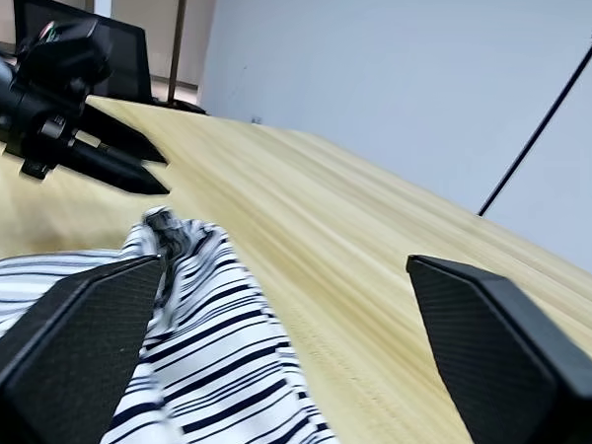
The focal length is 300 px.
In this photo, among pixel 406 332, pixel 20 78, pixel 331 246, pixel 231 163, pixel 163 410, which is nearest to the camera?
pixel 163 410

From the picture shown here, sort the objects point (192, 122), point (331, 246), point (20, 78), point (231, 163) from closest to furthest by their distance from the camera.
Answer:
1. point (20, 78)
2. point (331, 246)
3. point (231, 163)
4. point (192, 122)

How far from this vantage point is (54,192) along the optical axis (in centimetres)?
28.2

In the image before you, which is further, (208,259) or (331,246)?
(331,246)

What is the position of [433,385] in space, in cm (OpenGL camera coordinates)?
(10.4, -12.4, -22.1)

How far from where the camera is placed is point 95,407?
6.4cm

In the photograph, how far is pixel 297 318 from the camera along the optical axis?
237mm

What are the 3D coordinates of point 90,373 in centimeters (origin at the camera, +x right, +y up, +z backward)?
(-4.6, -3.4, -6.4)

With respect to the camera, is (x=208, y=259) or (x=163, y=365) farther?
(x=208, y=259)

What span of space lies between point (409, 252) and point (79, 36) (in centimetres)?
42.5

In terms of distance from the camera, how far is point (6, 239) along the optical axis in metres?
0.210

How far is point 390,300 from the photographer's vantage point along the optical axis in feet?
1.003

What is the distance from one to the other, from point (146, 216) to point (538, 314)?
227 mm

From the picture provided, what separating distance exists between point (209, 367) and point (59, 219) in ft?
0.633

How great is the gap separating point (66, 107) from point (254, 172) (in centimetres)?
33.5

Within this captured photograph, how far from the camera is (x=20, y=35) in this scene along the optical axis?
97.7cm

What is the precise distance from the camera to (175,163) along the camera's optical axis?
17.75 inches

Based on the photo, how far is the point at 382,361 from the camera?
0.225 meters

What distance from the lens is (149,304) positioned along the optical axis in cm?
8.9

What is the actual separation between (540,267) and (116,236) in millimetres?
714

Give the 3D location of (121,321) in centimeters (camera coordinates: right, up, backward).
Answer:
(-4.5, -2.6, -7.6)

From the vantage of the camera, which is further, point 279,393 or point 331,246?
point 331,246

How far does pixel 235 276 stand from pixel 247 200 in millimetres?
207
